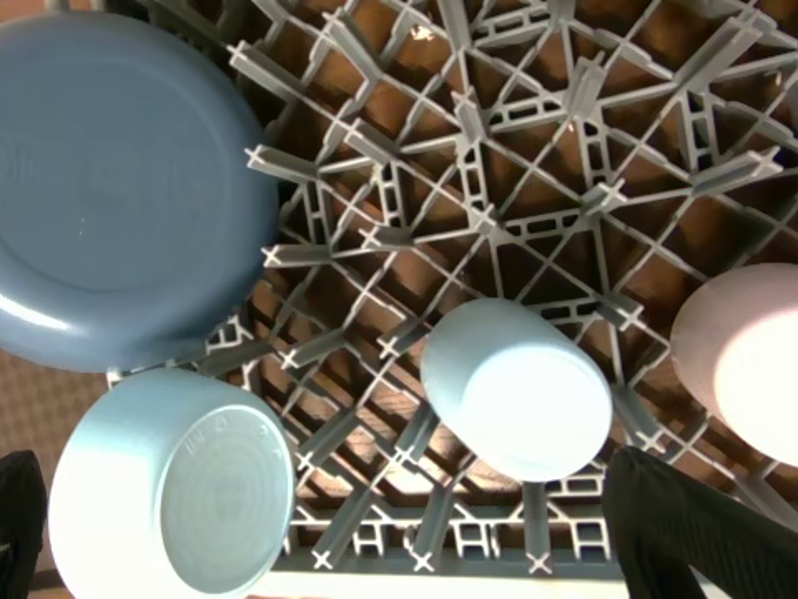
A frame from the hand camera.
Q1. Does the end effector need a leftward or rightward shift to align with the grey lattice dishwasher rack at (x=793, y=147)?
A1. right

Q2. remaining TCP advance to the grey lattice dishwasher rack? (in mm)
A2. 197 millimeters

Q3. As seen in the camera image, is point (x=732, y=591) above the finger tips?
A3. no

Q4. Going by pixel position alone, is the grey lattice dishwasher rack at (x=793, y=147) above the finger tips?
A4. yes

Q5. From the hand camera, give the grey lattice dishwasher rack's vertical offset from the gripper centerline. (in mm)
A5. up: 29 millimeters

